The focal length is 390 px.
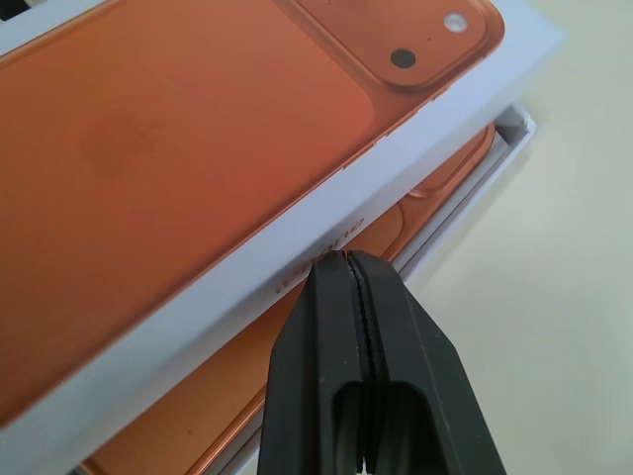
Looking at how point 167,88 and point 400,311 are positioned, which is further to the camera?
point 167,88

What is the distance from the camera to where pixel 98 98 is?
3.68 inches

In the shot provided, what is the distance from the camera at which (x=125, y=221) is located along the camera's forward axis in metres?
0.085

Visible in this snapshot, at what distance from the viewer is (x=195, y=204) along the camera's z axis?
87 mm

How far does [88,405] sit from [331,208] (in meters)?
0.061

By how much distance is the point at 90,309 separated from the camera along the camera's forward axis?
3.07 inches

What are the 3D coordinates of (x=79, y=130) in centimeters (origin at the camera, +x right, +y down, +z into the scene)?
(-5.4, -2.5, 9.1)

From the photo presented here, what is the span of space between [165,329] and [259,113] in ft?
0.181

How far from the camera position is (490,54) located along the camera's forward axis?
0.342 feet

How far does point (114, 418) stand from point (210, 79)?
80 millimetres

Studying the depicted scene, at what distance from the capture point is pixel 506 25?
107 millimetres

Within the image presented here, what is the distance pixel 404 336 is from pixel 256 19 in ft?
0.300

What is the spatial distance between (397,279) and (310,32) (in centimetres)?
7.3

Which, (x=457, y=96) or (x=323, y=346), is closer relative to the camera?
(x=323, y=346)

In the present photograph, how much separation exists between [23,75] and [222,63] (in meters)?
0.048

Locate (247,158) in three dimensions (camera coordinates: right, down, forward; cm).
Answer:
(-1.5, -1.9, 9.2)

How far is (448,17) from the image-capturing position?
4.22 inches

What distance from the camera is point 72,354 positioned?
0.248ft

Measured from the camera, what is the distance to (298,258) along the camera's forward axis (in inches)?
3.43

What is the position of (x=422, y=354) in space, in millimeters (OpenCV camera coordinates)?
(18, 19, 61)
